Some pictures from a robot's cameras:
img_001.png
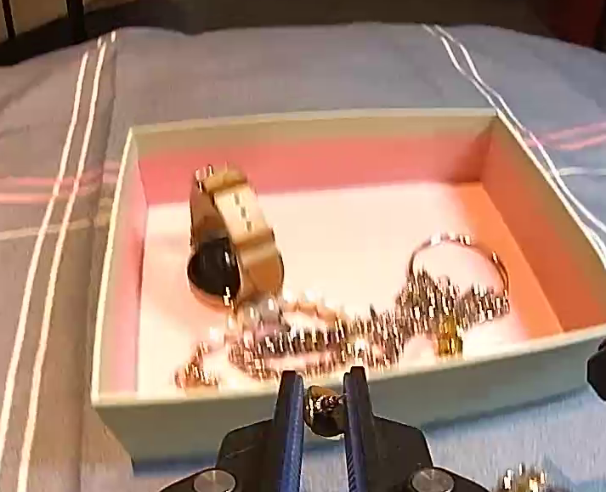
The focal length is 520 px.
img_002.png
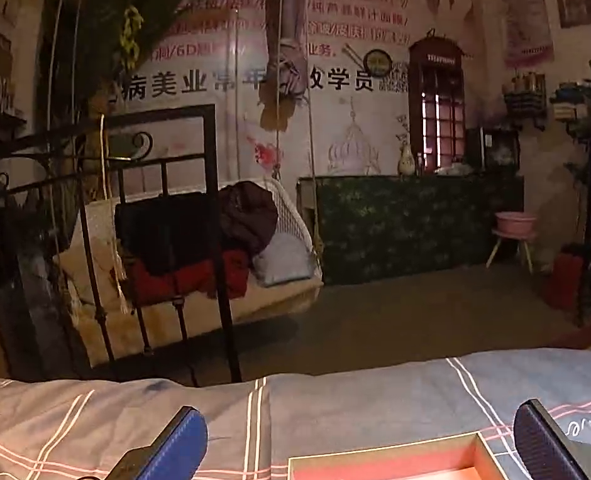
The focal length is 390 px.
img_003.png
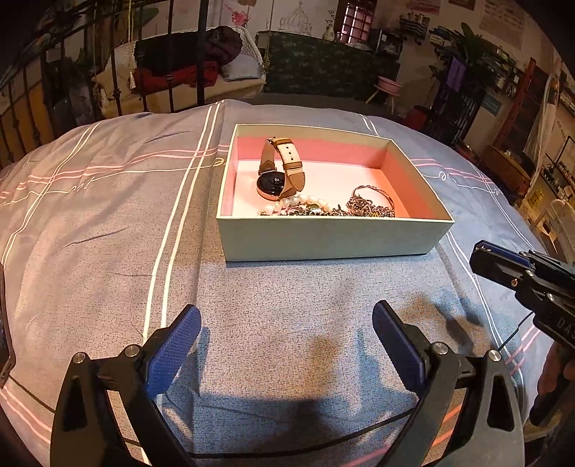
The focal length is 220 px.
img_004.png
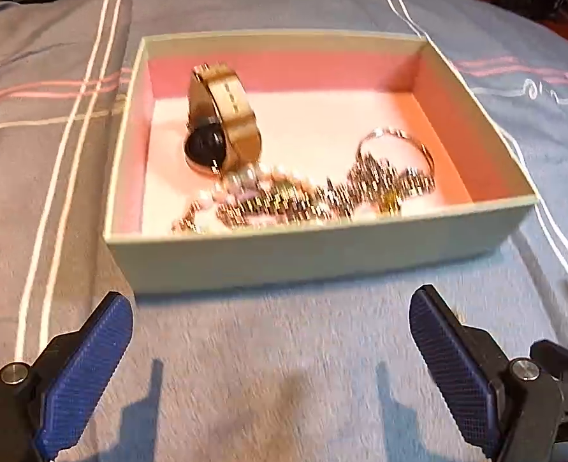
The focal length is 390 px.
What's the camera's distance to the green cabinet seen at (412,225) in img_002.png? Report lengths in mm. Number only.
2715
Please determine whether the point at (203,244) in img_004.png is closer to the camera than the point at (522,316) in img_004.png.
Yes
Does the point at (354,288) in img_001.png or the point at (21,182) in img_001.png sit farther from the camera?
point at (21,182) in img_001.png
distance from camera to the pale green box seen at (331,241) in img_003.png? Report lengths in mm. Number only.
160
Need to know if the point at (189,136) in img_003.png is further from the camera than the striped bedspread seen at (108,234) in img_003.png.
Yes
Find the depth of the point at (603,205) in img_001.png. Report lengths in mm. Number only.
299
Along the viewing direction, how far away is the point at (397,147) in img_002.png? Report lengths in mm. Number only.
3092
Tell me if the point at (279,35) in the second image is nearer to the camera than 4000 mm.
Yes
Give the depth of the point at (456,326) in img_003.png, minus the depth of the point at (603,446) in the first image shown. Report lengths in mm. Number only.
-37
